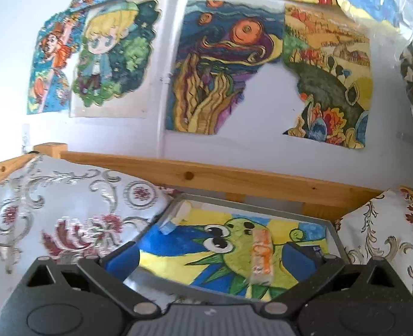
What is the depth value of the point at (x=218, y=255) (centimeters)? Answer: 37.6
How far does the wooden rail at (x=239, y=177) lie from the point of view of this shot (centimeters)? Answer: 49.0
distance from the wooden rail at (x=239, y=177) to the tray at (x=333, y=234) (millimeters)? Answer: 247
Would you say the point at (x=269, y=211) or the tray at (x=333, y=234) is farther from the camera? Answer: point at (x=269, y=211)
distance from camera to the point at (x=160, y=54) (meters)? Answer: 0.518
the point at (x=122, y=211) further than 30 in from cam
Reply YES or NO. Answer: NO.
